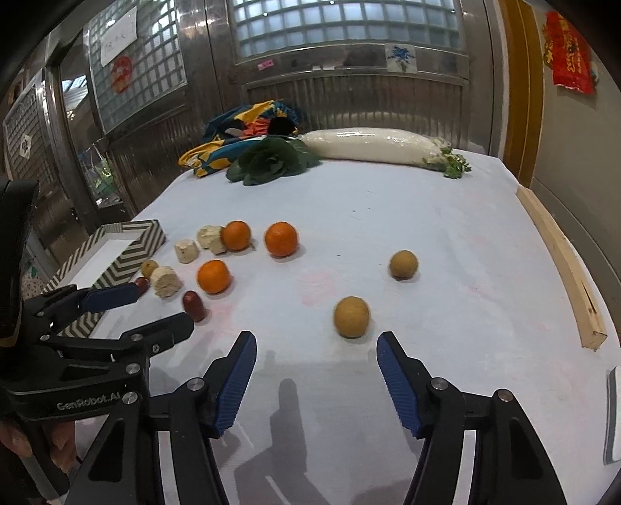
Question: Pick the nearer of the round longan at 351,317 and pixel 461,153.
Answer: The round longan at 351,317

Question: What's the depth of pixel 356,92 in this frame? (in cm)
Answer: Approximately 48 cm

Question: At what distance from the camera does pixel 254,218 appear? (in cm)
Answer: Approximately 31 cm

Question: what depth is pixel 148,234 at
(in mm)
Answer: Approximately 270 mm

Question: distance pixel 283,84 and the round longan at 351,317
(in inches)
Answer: Approximately 26 in

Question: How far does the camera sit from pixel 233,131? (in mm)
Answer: Approximately 560 mm

